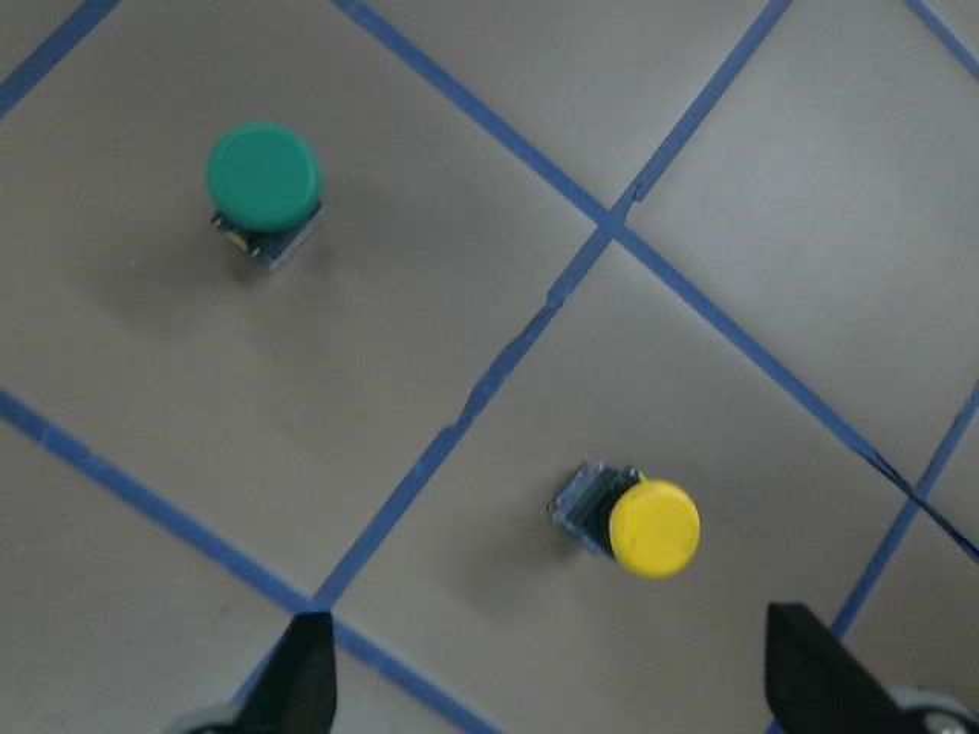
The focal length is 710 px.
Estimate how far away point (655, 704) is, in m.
0.363
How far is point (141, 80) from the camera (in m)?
0.307
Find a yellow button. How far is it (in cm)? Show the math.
Pixel: (653, 523)
Opposite edges: (621, 563), (687, 497)
Apparent size = sqrt((687 - 621)**2 + (563 - 497)**2) = 93 px
True size ~ 3.7 cm
Distance = focal length * true size / apparent size = 710 * 3.7 / 93 = 28.2 cm
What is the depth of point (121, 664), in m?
0.299
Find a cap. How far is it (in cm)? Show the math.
Pixel: (263, 172)
Opposite edges: (208, 178), (320, 178)
Apparent size = 320 - 208 = 112 px
True size ~ 3.7 cm
Distance = focal length * true size / apparent size = 710 * 3.7 / 112 = 23.5 cm
